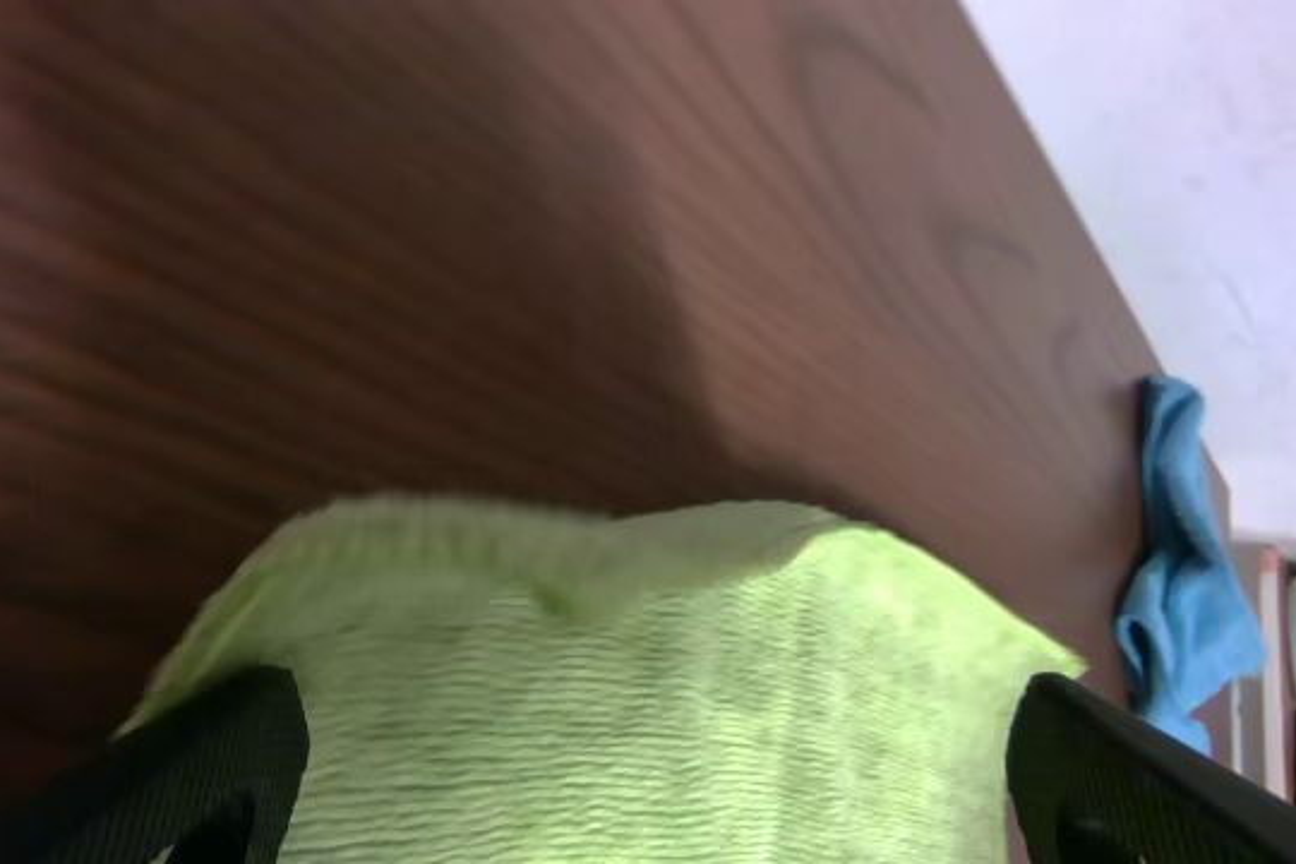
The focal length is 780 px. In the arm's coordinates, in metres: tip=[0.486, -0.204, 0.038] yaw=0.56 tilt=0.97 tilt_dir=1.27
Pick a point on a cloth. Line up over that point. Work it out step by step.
Cloth: at (709, 682)
Spot straight below the gripper: (432, 660)
Gap right in the picture ≈ 0.068 m
Gap up in the picture ≈ -0.012 m
Picture right, in the arm's axes = (cos(yaw), sin(yaw)) = (cos(0.56), sin(0.56)) = (0.847, 0.531)
Picture up, in the arm's axes = (-sin(yaw), cos(yaw)) = (-0.531, 0.847)
Move = gap right × picture right + gap up × picture up = 0.068 × (0.847, 0.531) + (-0.012) × (-0.531, 0.847) = (0.064, 0.026) m
New position = tip + move = (0.486, -0.204) + (0.064, 0.026) = (0.550, -0.178) m
Length of the move = √(0.064² + 0.026²) = 0.069 m
Lined up before the move (within 0.02 m)? 0.069 ≥ 0.02, so no
